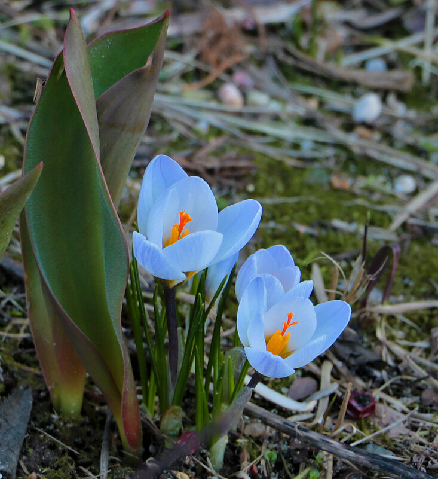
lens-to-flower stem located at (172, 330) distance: 31 centimetres
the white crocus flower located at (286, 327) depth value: 29 centimetres
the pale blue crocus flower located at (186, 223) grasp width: 4 centimetres
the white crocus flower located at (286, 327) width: 4 centimetres
